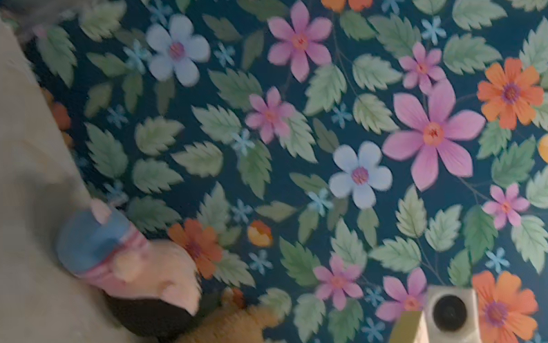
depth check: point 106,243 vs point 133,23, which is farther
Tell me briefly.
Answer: Point 133,23 is farther.
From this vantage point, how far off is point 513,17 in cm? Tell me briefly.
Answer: Maybe 56.9 cm.
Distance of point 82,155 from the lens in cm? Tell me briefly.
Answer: Roughly 76.2 cm from the viewpoint.
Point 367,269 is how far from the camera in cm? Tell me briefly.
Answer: The depth is 66.4 cm.
